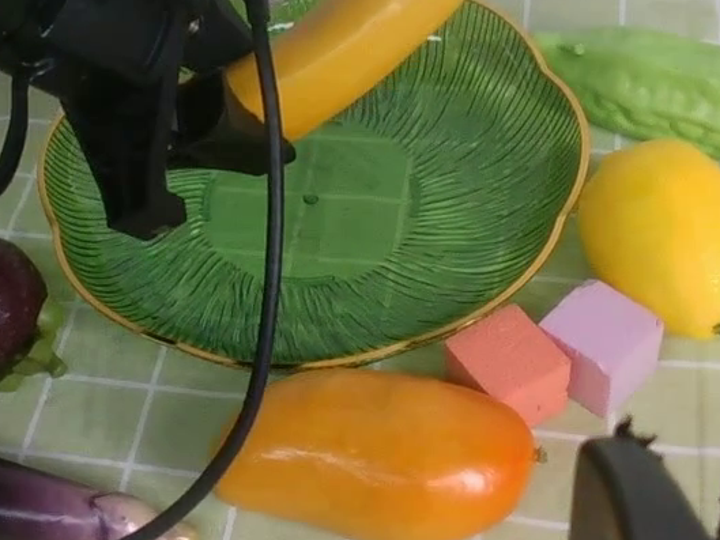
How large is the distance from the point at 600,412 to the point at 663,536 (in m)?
0.428

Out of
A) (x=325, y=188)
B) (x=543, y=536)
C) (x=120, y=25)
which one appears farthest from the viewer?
(x=325, y=188)

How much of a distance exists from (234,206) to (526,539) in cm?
21.5

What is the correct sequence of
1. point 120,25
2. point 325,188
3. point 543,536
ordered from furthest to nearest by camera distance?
1. point 325,188
2. point 543,536
3. point 120,25

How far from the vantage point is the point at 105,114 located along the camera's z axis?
41.5 cm

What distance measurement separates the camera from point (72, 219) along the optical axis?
56.6cm

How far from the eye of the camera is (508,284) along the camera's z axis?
527 millimetres

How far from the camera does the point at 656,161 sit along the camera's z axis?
520mm

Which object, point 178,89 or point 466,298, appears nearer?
point 178,89

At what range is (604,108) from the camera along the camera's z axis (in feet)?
1.954

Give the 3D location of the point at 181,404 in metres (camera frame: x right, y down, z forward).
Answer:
(-0.077, 0.059, 0.533)

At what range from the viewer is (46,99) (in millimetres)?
662

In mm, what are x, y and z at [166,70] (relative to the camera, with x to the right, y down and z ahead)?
(-64, -66, 403)

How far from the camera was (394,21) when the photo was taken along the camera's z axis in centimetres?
45.7

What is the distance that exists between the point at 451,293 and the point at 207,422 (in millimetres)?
121

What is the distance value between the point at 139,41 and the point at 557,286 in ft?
0.788

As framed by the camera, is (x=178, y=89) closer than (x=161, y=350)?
Yes

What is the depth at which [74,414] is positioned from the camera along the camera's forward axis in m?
0.533

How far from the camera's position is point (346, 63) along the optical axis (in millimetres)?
462

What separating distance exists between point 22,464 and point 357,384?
15.6cm

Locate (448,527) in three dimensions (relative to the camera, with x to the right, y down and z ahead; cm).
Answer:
(3.1, 9.1, 45.1)

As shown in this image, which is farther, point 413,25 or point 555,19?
point 555,19

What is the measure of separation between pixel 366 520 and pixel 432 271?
14.8cm
